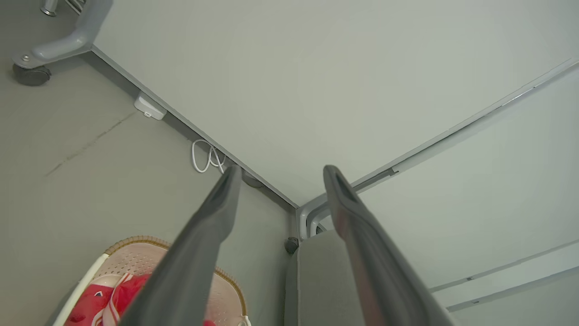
The picture puts the surface at 388,169 at a depth of 868 millimetres.
The depth gap between the surface at 368,85 and the farther surface at 518,157 is 122 millimetres.
The surface at 264,60 has a depth from the camera of 634 millimetres.
